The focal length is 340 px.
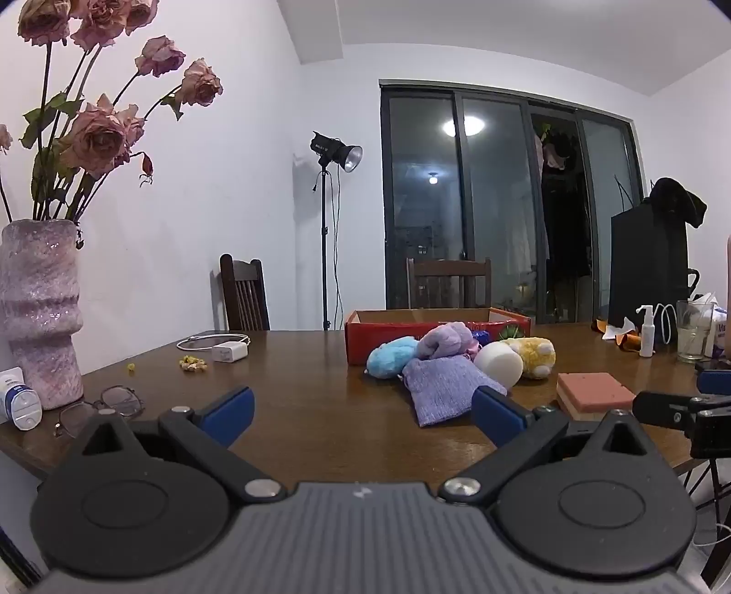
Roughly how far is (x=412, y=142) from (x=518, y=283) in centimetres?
129.9

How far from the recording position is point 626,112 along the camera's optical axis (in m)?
2.04

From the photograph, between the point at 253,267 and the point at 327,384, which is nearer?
the point at 327,384

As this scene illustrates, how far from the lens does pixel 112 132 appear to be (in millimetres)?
230

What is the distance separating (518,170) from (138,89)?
2.48 m

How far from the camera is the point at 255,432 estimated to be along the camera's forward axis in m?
0.31

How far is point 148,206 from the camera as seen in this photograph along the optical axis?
65.9cm

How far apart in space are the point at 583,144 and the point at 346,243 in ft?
7.06

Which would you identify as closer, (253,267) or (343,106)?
(253,267)

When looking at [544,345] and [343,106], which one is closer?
[544,345]

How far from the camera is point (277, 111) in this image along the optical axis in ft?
5.40

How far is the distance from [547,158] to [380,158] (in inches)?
53.87

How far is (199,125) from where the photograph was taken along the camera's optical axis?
0.85 metres

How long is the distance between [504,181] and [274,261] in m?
1.75

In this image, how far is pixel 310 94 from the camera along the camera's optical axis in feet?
7.03

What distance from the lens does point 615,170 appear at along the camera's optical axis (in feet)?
7.17

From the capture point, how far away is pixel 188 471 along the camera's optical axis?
0.197ft

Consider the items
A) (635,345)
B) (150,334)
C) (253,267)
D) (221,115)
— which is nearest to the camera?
(635,345)

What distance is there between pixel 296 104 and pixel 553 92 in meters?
2.07

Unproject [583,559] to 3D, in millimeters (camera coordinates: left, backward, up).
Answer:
(-35, -34, -40)

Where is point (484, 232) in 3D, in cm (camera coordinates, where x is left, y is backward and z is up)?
(-87.3, -232.8, 53.0)

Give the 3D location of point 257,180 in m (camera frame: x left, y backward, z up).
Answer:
(0.484, -1.439, 0.576)

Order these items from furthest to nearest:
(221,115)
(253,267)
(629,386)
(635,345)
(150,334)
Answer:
(253,267), (221,115), (150,334), (635,345), (629,386)
